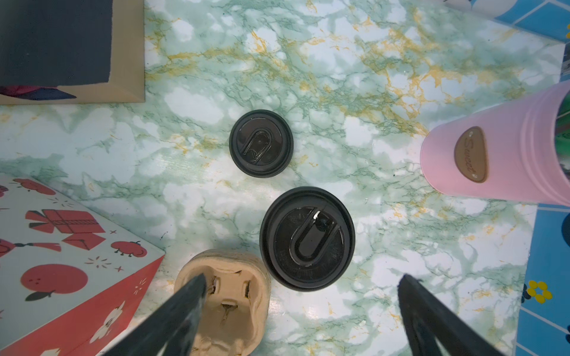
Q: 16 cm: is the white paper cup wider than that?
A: Nope.
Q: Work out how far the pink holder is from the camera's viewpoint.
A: Its depth is about 20.1 cm.
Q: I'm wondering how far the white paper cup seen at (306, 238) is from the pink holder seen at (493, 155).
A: My estimate is 20.4 cm.
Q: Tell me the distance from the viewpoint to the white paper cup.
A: Estimated at 17.1 cm.
